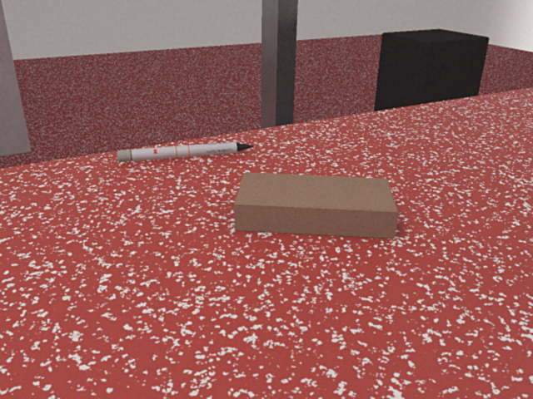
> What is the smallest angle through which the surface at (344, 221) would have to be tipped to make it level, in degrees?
90 degrees
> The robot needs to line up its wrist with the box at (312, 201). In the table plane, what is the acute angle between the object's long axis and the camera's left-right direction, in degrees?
4 degrees
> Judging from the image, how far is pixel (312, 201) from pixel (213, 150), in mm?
134 millimeters
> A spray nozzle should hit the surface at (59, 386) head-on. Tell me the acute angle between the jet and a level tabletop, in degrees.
90 degrees
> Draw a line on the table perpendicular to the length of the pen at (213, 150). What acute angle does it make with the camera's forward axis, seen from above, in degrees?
15 degrees
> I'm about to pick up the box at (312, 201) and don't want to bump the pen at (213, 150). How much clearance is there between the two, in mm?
78 millimeters
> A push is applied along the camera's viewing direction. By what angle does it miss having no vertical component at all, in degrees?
26 degrees
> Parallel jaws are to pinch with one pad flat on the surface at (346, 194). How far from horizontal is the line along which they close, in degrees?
90 degrees
